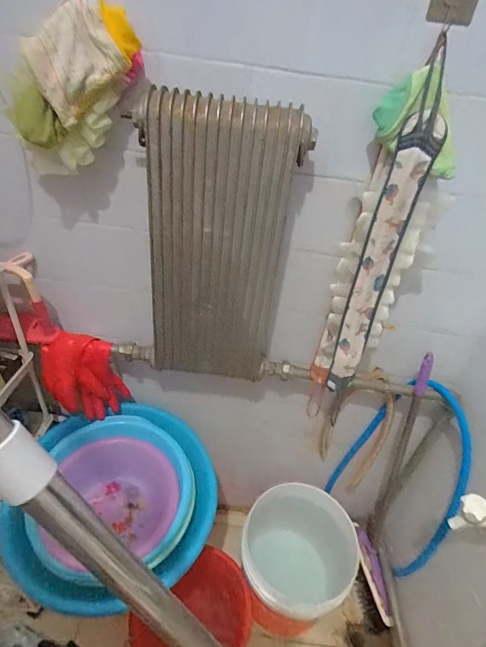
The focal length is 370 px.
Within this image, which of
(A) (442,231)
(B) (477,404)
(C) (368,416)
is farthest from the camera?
(C) (368,416)

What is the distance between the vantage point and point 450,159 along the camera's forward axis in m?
0.583

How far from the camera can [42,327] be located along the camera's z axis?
0.869m

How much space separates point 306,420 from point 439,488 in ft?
1.222

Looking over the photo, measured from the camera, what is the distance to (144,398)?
1.052 metres

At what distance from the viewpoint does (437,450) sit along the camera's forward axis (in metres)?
0.975

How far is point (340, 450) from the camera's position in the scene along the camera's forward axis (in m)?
1.122

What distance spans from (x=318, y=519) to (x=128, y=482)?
0.580m

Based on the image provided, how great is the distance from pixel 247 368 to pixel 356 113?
561 millimetres

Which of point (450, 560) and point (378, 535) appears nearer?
point (450, 560)

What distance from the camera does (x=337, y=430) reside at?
3.536 feet

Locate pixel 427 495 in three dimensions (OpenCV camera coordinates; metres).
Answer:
(0.492, 0.459, 0.994)

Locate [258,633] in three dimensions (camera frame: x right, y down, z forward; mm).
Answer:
(48, 941, 1129)

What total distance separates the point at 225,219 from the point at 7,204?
0.464 metres

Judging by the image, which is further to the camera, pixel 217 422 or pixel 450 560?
pixel 217 422

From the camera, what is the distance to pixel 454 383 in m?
0.866

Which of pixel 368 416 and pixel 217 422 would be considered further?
pixel 217 422

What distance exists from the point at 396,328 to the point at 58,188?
768 millimetres

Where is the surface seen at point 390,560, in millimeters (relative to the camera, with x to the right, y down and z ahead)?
(430, 693, 1088)

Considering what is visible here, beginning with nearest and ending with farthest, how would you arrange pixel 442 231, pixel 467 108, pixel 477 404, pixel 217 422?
1. pixel 467 108
2. pixel 442 231
3. pixel 477 404
4. pixel 217 422

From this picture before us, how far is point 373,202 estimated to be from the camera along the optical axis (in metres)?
0.653

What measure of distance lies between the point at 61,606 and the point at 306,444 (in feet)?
2.304

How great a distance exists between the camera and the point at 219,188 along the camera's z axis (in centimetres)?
62.3
